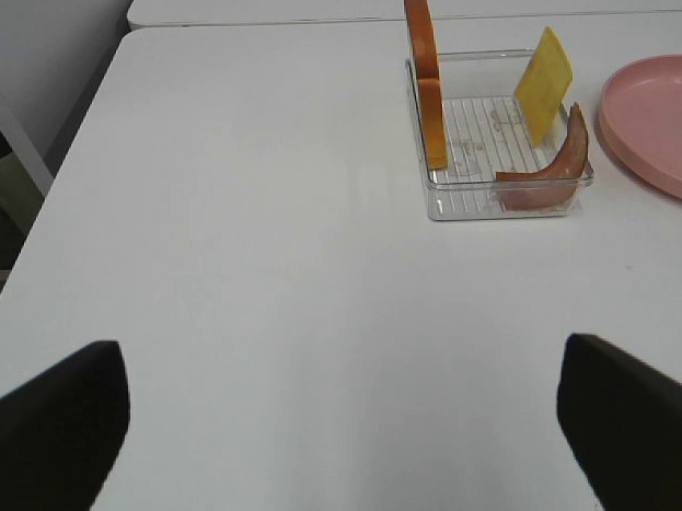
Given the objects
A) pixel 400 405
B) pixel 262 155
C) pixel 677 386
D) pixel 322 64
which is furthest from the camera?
pixel 322 64

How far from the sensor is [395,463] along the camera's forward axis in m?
0.347

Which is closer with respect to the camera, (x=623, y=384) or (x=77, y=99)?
(x=623, y=384)

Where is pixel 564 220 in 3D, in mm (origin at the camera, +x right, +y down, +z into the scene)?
(193, -31, 469)

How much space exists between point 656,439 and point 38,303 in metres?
0.446

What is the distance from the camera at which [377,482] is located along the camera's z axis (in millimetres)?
341

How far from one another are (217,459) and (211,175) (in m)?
0.267

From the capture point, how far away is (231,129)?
1.830 ft

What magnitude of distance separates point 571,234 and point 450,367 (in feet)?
0.552

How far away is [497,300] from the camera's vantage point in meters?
0.420

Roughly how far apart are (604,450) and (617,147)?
0.465m

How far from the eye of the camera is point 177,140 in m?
0.549

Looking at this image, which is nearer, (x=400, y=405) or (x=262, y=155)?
(x=400, y=405)

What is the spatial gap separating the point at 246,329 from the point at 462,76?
1.190 ft

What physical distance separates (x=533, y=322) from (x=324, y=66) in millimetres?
382

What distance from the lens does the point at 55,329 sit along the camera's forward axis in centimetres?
41.5

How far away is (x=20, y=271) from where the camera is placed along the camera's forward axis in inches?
17.74

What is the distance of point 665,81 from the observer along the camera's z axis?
56.8 cm

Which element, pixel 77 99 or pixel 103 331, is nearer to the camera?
pixel 103 331

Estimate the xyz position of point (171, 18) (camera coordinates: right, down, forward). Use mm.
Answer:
(-221, -310, 699)

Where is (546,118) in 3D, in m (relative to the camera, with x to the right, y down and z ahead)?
(0.193, -0.129, 0.505)

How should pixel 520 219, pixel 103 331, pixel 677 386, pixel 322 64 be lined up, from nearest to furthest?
pixel 677 386
pixel 103 331
pixel 520 219
pixel 322 64

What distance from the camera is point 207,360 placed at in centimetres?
39.6
